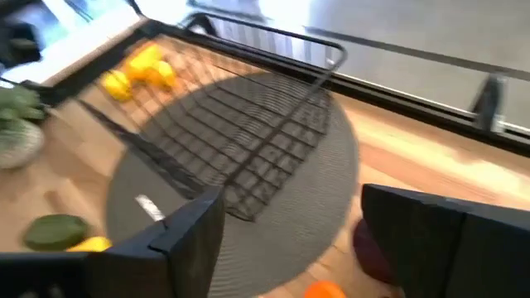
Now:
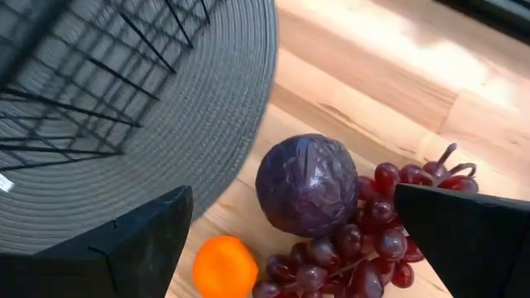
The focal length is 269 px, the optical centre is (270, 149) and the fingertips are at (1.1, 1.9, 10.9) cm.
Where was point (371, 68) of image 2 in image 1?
[427, 176]
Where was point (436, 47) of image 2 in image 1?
[474, 164]
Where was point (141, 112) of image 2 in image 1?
[269, 195]
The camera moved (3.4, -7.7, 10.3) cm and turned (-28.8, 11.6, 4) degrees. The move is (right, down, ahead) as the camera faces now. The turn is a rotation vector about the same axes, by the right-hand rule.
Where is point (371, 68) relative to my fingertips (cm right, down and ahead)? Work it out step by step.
Match in image 1: (427, 176)
Lens distortion: small
Without the rotation = (427, 176) rotated by (28.8, -11.6, -4) degrees = (367, 29)
Shift in y = 29 - 68 = -39 px
Pixels from centre = 29 - 149 = -120 px
Depth = (focal length * move down - pixels from centre * move ahead) / shift = (269 * (-7.7) - (-120) * 10.3) / (-39) = (-2071.3 - (-1236)) / (-39) = -835.3 / (-39) = 21.4 cm
Right of the camera = (x - centre x) * depth / focal length = (371 - 270) * 21.4 / 269 = 8.0 cm
Down from the camera = (y - centre y) * depth / focal length = (68 - 149) * 21.4 / 269 = -6.4 cm
Offset = (right, down, depth) - fingertips = (8.0, -6.4, 21.4) - (1.1, 1.9, 10.9) = (6.9, -8.3, 10.5) cm
If I closed now, would that point be between the fingertips? no
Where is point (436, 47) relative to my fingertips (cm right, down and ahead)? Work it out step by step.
Match in image 1: (474, 164)
Lens distortion: small
Without the rotation = (474, 164) rotated by (28.8, -11.6, -4) degrees = (411, 14)
Shift in y = 14 - 47 = -33 px
Pixels from centre = 14 - 149 = -135 px
Depth = (focal length * move down - pixels from centre * move ahead) / shift = (269 * (-7.7) - (-135) * 10.3) / (-33) = (-2071.3 - (-1390.5)) / (-33) = -680.8 / (-33) = 20.6 cm
Right of the camera ~ 12.9 cm
Down from the camera ~ -7.9 cm
Offset = (right, down, depth) - fingertips = (12.9, -7.9, 20.6) - (1.1, 1.9, 10.9) = (11.8, -9.8, 9.7) cm
If I closed now, would that point be between the fingertips? no
